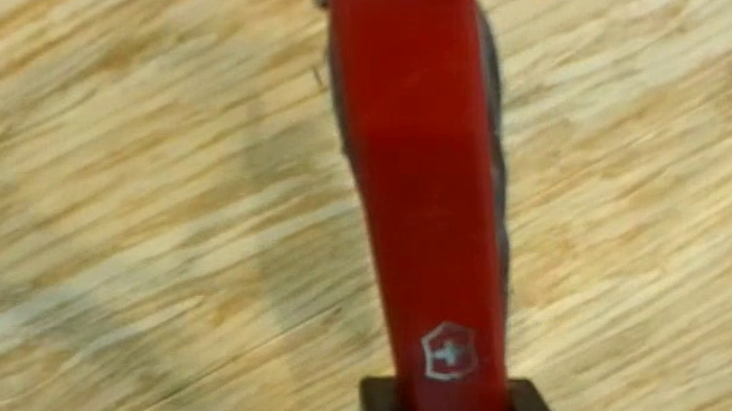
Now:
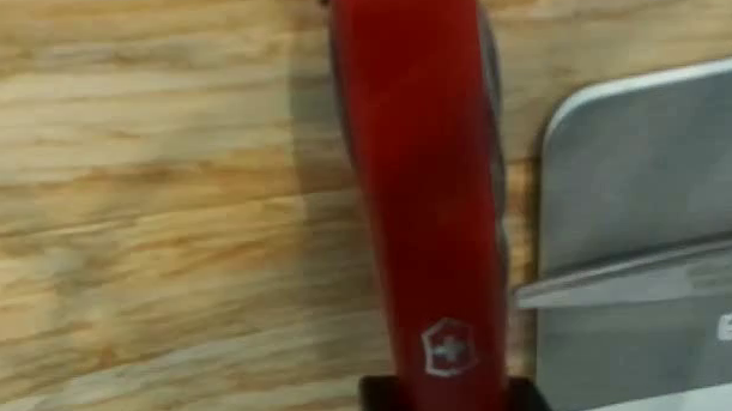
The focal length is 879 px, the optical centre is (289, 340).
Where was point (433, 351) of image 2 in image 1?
moved
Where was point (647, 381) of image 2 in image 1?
out of view
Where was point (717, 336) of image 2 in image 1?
out of view
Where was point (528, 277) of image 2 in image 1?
out of view
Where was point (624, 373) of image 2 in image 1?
out of view
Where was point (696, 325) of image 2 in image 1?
out of view
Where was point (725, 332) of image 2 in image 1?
out of view
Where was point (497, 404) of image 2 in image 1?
on the gripper
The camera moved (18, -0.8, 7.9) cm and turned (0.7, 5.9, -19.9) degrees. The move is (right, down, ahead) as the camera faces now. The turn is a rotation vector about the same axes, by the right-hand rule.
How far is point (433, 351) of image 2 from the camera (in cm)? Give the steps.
In image 1: it moved, so can't triangulate
Estimated depth ~ 14.2 cm
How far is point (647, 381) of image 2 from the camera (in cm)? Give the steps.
In image 1: out of view, so can't triangulate
Estimated depth ~ 19.1 cm
